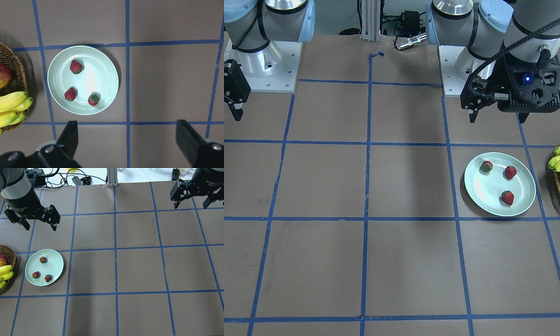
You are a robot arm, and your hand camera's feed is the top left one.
Q1. How wide is the plate at column 99, row 75, so I know how far to open the claw (centimetres)? No need to be exact.
A1. Approximately 20 centimetres

Q2. Depth of the plate at column 99, row 75 from the viewer (centimetres)? No need to be exact.
A2. Approximately 46 centimetres

